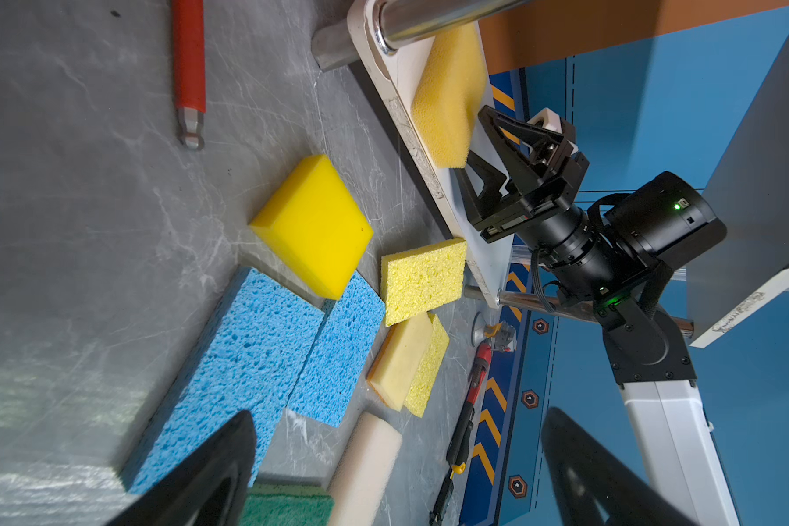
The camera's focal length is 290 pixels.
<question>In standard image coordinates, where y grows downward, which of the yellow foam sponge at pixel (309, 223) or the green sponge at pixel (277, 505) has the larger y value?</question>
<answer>The green sponge.</answer>
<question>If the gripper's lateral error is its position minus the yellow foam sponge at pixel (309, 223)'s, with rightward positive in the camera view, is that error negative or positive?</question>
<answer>Positive.</answer>
